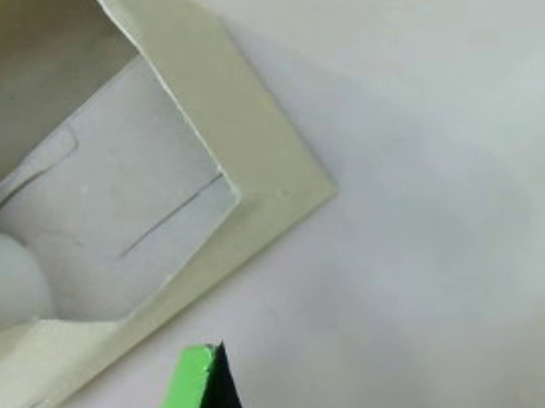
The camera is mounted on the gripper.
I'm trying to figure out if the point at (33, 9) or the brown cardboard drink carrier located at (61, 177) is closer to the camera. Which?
the point at (33, 9)

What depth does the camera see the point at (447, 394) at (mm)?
approximately 235 mm

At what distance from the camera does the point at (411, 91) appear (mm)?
approximately 239 mm

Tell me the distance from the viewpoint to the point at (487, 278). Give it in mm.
approximately 231 mm

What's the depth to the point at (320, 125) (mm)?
approximately 249 mm

